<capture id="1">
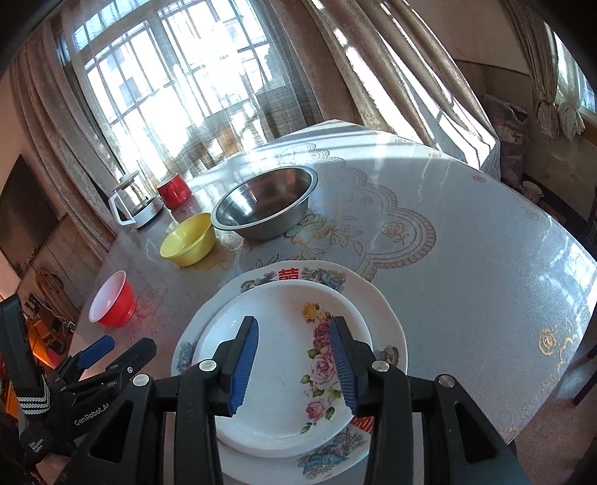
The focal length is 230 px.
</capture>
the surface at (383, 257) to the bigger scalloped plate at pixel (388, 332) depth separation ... 9.6 cm
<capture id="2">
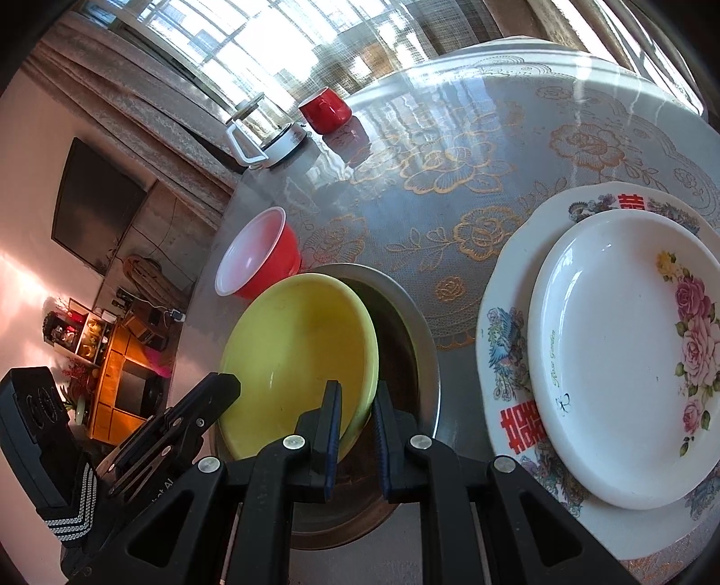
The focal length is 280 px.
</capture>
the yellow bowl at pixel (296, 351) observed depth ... 18.2 cm
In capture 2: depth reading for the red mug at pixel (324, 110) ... 42.5 cm
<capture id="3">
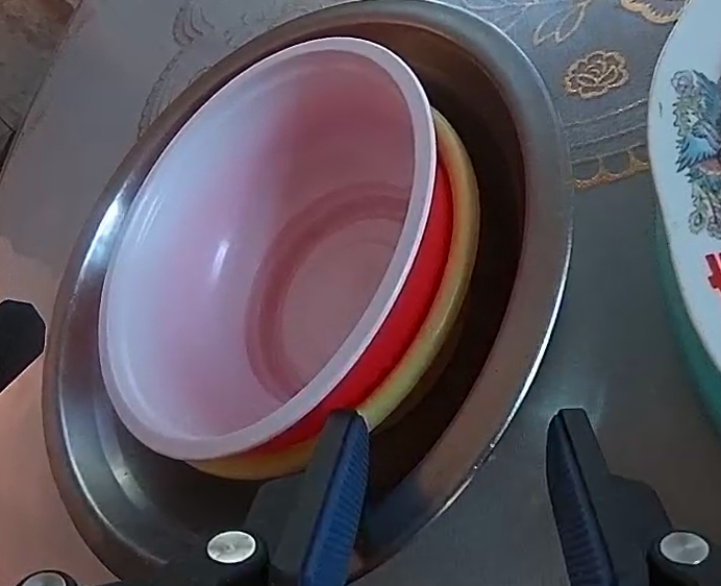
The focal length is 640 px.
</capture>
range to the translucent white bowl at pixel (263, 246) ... 20.1 cm
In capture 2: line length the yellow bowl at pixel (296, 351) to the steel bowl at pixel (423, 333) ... 9.5 cm
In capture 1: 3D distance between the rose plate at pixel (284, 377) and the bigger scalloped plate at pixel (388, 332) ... 8.9 cm
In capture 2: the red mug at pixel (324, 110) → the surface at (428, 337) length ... 51.3 cm
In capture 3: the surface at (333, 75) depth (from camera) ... 16.6 cm
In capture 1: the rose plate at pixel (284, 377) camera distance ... 16.7 cm
